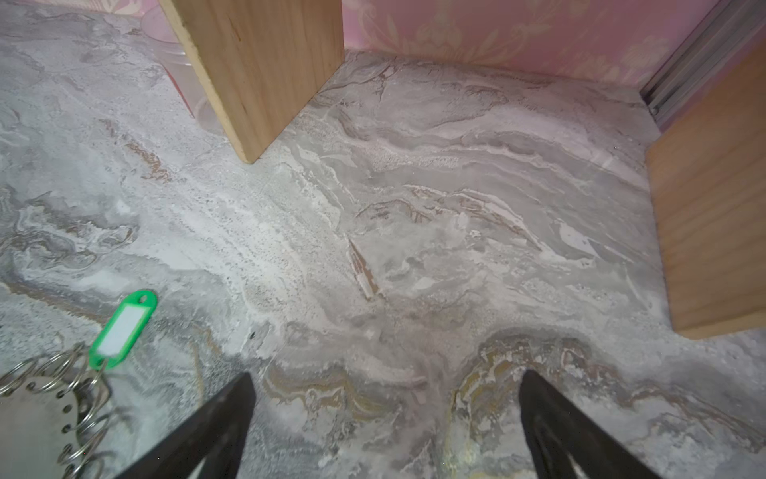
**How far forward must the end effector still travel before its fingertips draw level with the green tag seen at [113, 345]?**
Around 0.064 meters

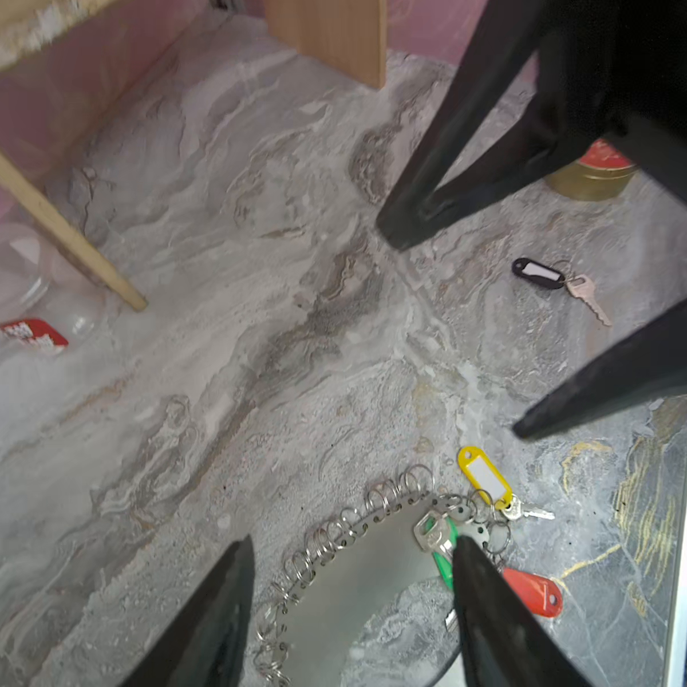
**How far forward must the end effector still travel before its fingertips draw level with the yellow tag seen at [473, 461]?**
Around 0.170 meters

